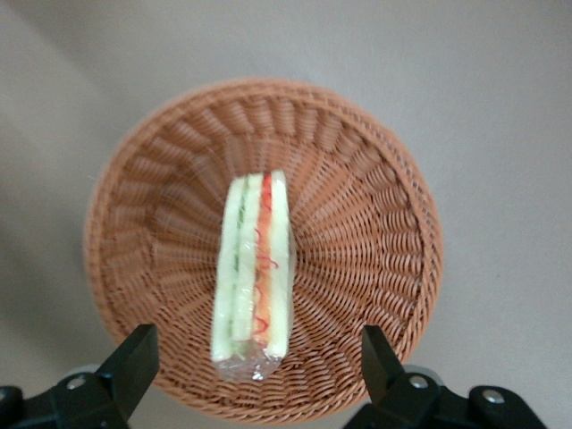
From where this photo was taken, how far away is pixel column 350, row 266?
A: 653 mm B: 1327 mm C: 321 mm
C: 321 mm

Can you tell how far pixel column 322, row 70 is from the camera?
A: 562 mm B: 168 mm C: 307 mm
C: 307 mm

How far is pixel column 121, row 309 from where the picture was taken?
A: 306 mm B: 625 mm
A: 306 mm

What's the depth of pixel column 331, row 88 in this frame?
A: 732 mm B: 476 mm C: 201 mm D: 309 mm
D: 309 mm

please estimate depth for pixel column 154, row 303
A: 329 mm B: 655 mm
A: 329 mm

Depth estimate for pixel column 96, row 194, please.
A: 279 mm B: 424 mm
A: 279 mm

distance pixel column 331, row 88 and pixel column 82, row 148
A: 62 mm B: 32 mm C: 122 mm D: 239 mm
D: 239 mm

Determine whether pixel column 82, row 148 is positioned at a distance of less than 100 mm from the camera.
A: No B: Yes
A: No

